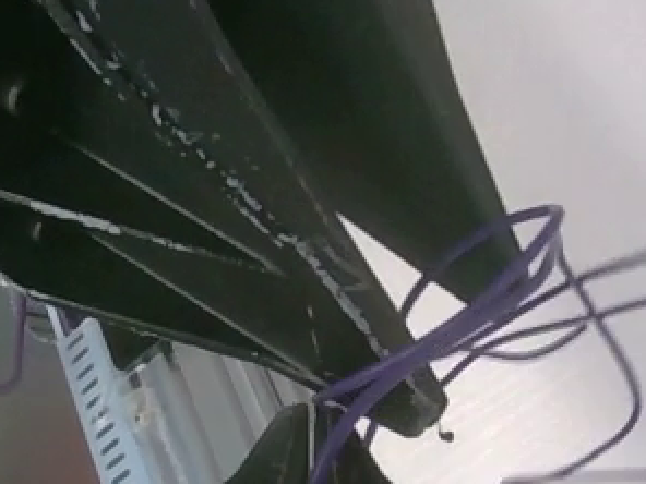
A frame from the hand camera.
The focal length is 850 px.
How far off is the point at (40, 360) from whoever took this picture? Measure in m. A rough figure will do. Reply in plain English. The z-distance from the camera to the point at (40, 360) is 0.57 meters.
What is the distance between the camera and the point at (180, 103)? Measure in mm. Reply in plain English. Looking through the camera, the point at (180, 103) is about 115 millimeters away.
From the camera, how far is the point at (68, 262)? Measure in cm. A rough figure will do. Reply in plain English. Along the camera's viewing axis, the point at (68, 262) is 15 centimeters out.
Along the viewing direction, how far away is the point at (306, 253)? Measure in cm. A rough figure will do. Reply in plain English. Measured from the camera, the point at (306, 253) is 13 centimeters away.
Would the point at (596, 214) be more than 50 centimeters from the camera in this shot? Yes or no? no
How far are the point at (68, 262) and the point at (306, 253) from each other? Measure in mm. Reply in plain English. The distance of the point at (68, 262) from the point at (306, 253) is about 48 millimeters.
